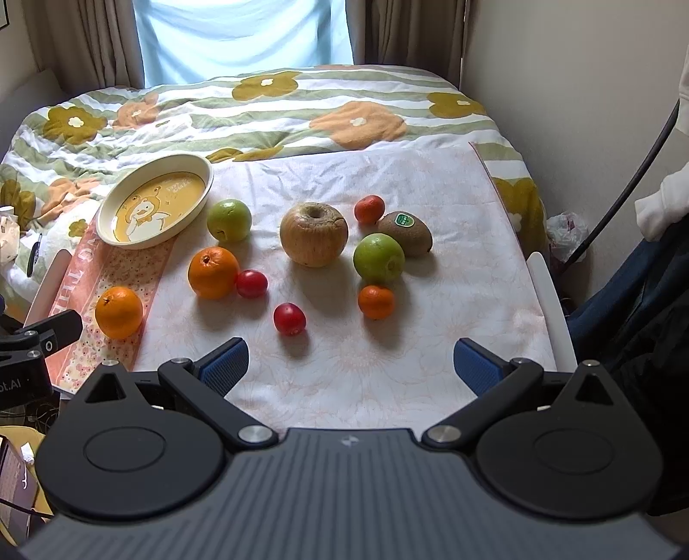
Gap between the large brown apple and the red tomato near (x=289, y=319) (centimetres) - 4.7 cm
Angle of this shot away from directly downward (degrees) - 34°
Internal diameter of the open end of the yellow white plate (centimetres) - 19.1 cm
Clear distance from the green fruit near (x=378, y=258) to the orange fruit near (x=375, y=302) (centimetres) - 1.2 cm
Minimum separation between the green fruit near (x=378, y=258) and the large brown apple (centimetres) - 1.2 cm
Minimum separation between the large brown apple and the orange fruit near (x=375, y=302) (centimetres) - 4.4 cm
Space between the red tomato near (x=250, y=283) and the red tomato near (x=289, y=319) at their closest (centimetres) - 3.0 cm
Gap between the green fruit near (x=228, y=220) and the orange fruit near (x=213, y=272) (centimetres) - 3.7 cm
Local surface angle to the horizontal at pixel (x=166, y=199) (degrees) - 0°
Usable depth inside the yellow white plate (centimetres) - 2.9 cm
